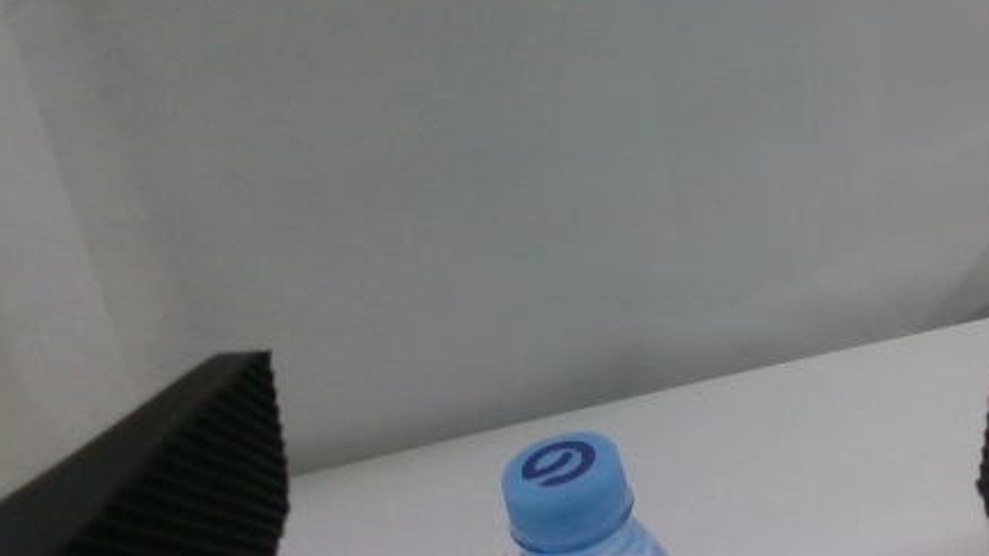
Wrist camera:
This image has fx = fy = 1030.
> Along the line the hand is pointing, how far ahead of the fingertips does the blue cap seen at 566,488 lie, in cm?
Something like 11.5 centimetres.
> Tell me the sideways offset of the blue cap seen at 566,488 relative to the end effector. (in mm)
It's 14 millimetres to the left.
